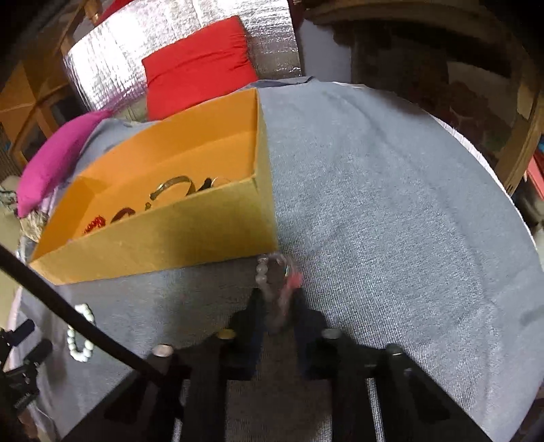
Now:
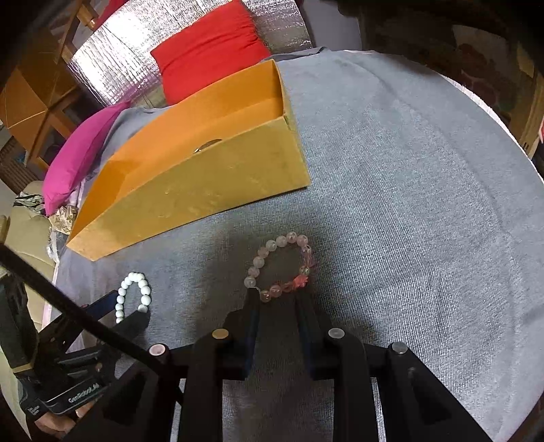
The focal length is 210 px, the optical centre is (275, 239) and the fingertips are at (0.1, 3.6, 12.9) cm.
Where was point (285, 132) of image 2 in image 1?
[251, 196]
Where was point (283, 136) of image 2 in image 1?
[248, 200]
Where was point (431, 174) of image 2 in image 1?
[416, 240]
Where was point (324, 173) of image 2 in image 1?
[296, 233]
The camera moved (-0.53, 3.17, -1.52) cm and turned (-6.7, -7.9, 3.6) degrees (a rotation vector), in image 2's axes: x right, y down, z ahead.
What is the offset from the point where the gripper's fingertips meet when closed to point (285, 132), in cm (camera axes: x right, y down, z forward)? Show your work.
Same point in image 1: (251, 196)
Lens distortion: too large to triangulate
Depth: about 11.0 cm
Right of the camera: about 0.6 cm
Down from the camera: about -6.2 cm
From the fingertips = (right, down, depth) - fingertips = (0.6, -6.2, 11.0) - (0.1, 3.6, 12.9) = (0.5, -9.8, -1.9) cm
Would the fingertips close on that exact spot? no
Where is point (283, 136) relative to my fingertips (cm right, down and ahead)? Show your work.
Same point in image 1: (248, 200)
Lens distortion: too large to triangulate
Depth: about 11.2 cm
Right of the camera: about 0.4 cm
Down from the camera: about -6.1 cm
From the fingertips = (right, down, depth) - fingertips = (0.4, -6.1, 11.2) - (0.1, 3.6, 12.9) = (0.3, -9.7, -1.7) cm
Would the fingertips close on that exact spot? no
